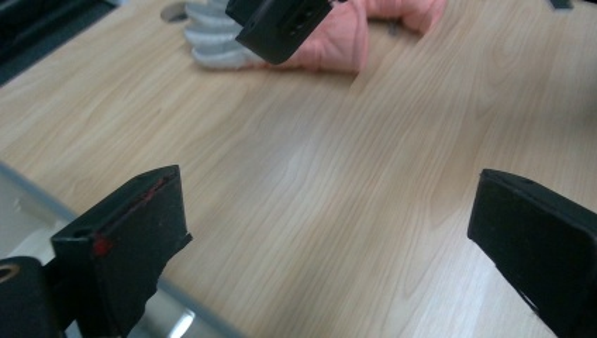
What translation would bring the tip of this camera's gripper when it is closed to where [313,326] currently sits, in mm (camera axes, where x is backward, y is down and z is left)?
(-95, 100, 0)

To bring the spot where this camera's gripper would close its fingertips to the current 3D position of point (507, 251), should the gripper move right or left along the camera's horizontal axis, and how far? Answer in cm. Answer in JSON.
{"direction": "right", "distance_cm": 4.5}

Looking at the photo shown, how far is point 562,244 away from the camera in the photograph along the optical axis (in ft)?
0.207

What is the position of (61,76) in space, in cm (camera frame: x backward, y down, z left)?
(-35.3, -10.8, 27.6)

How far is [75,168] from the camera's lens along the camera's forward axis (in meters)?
0.285

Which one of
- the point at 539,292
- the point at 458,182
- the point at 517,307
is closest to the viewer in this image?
the point at 539,292

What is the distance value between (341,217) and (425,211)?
0.224ft

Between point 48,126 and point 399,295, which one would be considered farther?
point 48,126

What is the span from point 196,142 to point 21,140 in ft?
0.596

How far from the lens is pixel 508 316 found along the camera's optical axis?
8.10 inches

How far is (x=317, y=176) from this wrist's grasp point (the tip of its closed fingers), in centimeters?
15.5

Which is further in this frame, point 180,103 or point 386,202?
point 180,103

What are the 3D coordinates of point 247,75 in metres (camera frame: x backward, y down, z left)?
(-0.337, -0.104, 0.057)

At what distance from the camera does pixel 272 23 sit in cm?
13.3

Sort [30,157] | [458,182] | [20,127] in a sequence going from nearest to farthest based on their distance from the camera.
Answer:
[458,182] < [30,157] < [20,127]

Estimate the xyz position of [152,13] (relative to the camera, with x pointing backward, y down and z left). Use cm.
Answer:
(-40.9, -21.1, 19.7)

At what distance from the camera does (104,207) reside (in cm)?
6.8

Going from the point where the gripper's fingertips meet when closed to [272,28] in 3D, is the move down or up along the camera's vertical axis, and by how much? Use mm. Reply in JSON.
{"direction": "up", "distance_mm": 70}

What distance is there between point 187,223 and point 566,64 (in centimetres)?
41.4

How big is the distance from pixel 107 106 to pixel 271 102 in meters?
0.176

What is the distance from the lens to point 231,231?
245 mm

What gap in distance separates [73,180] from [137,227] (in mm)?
268

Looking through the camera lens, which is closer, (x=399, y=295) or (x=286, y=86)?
(x=399, y=295)

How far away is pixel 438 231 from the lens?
0.237m

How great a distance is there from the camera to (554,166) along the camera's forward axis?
0.261 metres

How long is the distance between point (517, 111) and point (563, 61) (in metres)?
0.099

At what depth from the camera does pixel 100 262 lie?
0.192 ft
